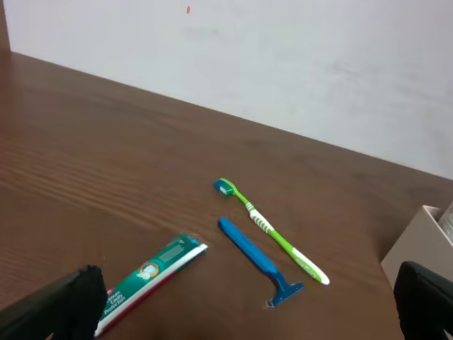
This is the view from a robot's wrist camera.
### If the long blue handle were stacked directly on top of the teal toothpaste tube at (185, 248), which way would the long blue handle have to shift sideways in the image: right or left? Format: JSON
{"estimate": "left"}

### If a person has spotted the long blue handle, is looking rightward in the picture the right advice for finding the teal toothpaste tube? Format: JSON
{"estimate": "no"}

